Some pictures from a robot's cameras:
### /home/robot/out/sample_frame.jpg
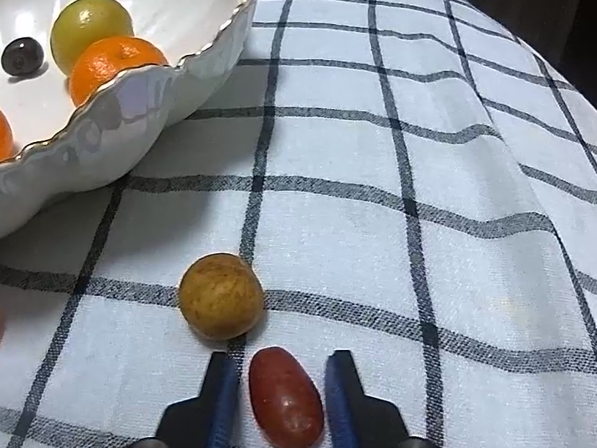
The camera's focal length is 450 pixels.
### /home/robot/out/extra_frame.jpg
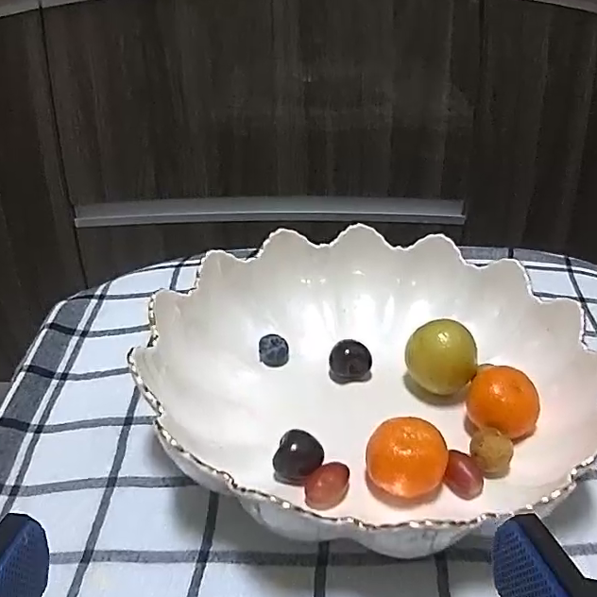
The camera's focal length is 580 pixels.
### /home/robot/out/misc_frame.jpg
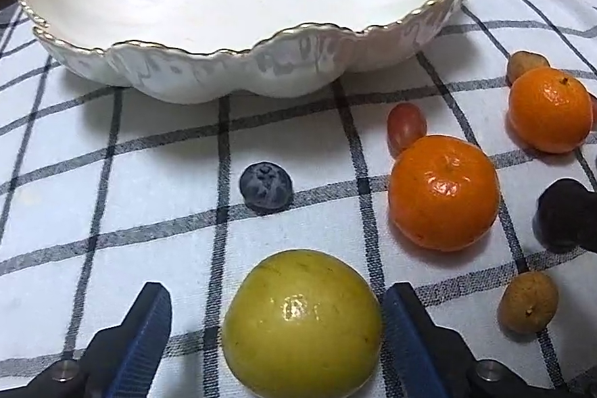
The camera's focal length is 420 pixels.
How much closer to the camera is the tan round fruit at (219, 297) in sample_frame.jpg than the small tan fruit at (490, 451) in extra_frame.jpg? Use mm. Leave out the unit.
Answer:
182
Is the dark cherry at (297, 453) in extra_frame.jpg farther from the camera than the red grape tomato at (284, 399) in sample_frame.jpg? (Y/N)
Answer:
Y
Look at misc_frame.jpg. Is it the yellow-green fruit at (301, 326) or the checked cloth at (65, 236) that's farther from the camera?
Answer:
checked cloth
